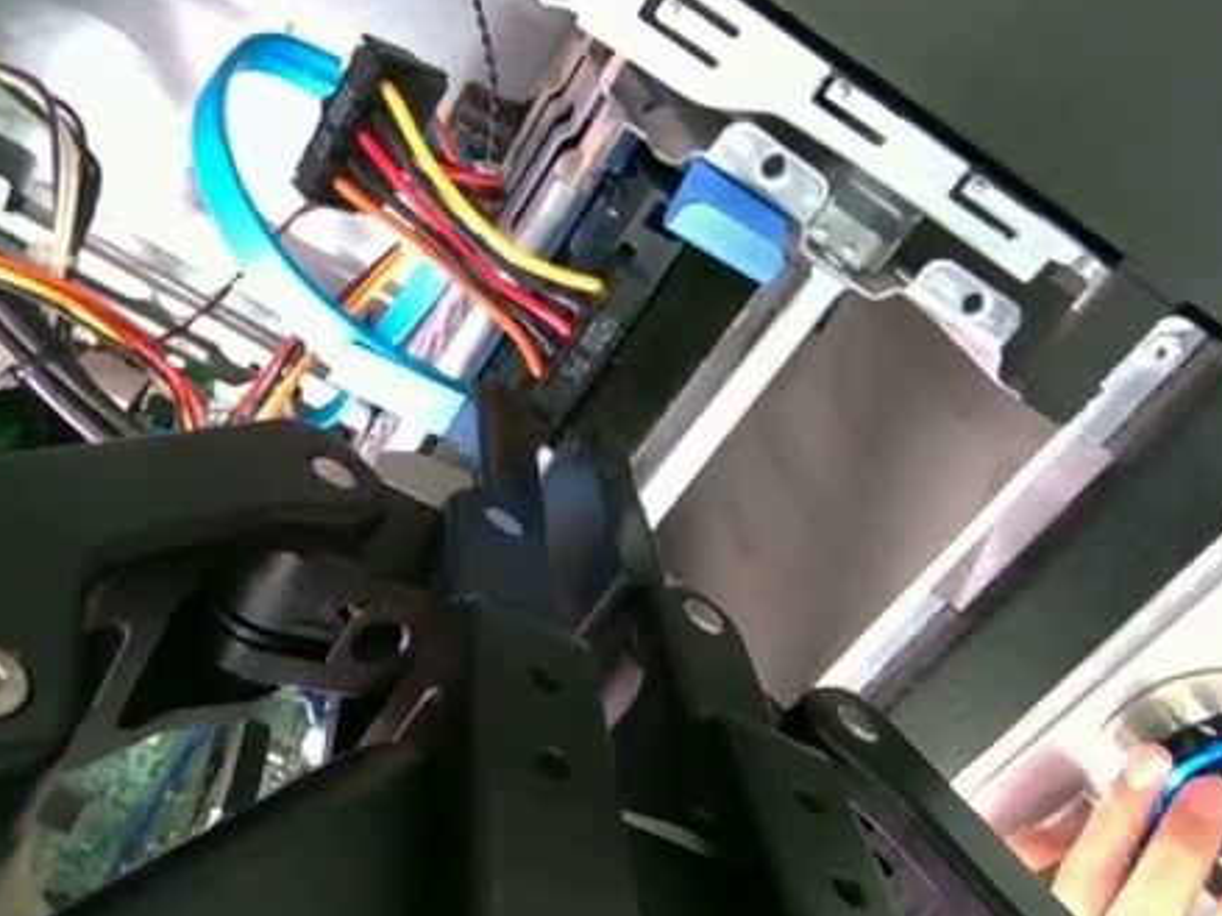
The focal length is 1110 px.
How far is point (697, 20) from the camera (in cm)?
13.0
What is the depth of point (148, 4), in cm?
28.4
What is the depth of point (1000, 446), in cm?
17.2
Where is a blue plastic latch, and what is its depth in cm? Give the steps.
Position in the image: (716, 212)
Opposite edges: (677, 191), (783, 251)
Apparent size = sqrt((783 - 677)**2 + (251 - 191)**2) = 122 px
Physical size ~ 1.7 cm
Distance = focal length * physical size / apparent size = 1110 * 1.7 / 122 = 15.5 cm
